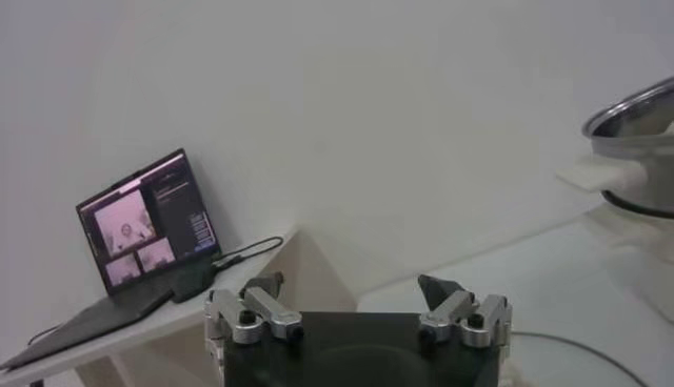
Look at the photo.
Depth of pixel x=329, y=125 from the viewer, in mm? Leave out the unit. 718
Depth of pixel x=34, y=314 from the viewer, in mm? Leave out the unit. 1036
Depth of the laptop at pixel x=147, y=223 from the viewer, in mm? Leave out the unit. 843
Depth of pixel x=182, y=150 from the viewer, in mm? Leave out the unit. 797
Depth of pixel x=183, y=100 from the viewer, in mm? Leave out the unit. 784
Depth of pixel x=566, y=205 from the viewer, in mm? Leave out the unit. 638
